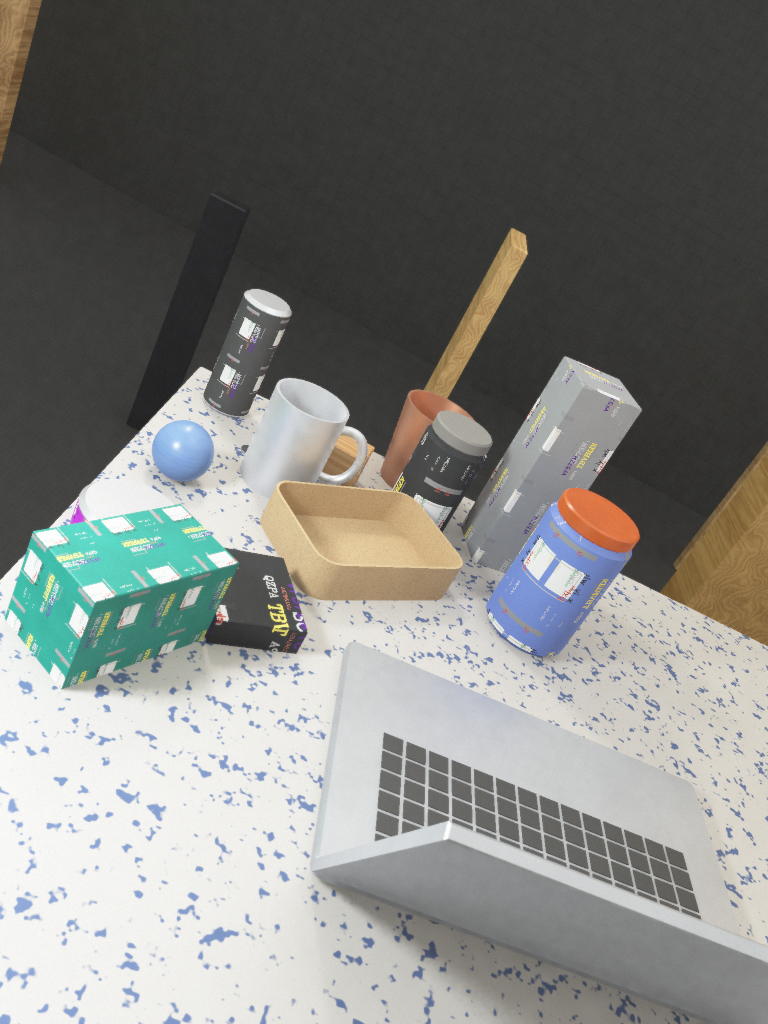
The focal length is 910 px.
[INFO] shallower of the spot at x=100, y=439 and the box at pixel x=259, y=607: The box at pixel x=259, y=607
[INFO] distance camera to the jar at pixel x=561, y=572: 83.5 cm
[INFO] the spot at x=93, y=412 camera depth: 253.7 cm
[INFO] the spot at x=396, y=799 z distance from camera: 63.1 cm
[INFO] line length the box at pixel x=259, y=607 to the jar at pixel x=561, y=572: 28.7 cm
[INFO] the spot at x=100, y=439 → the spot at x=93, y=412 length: 13.4 cm
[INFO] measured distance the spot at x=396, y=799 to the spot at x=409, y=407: 48.5 cm
